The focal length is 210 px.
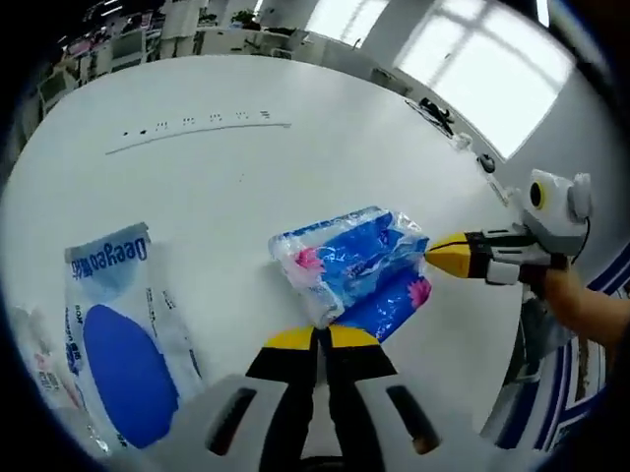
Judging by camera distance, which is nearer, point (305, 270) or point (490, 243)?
point (305, 270)

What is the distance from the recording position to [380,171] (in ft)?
1.06

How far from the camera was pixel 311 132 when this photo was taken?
1.028 ft

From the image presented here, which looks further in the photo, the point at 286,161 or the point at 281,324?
the point at 286,161

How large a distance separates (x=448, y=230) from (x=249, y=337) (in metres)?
0.34

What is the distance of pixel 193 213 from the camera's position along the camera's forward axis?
0.533ft

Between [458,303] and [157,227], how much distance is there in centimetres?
35.8

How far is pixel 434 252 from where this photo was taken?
0.585 ft

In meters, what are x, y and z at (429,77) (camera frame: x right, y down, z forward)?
(1.249, -1.814, 1.632)

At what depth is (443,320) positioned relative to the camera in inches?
7.99

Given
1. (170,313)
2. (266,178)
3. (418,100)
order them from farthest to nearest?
(418,100), (266,178), (170,313)

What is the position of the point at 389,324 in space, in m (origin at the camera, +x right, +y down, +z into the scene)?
(0.047, 0.063, 0.129)

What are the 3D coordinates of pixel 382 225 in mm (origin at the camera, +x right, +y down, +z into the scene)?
(53, -7, 176)

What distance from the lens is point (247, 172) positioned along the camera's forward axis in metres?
0.21

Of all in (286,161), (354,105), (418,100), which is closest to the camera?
(286,161)

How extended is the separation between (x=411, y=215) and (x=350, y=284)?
206 mm

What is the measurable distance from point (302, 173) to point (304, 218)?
0.07m

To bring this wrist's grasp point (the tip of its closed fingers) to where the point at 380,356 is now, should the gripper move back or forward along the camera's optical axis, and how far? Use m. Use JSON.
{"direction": "back", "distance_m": 0.048}

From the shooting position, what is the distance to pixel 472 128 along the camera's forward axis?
4.884ft

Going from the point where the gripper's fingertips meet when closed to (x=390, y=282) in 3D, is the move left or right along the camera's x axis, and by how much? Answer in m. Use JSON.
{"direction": "right", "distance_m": 0.055}

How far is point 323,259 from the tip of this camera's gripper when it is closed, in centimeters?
3.6

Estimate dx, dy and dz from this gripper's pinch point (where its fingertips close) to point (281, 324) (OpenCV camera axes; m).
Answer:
(-0.028, 0.017, 0.020)

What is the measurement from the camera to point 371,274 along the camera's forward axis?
13.8 cm

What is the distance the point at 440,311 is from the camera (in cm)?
20.8

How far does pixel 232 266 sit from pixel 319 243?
2.87 inches

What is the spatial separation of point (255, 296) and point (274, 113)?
305mm

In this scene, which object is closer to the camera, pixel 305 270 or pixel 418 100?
pixel 305 270
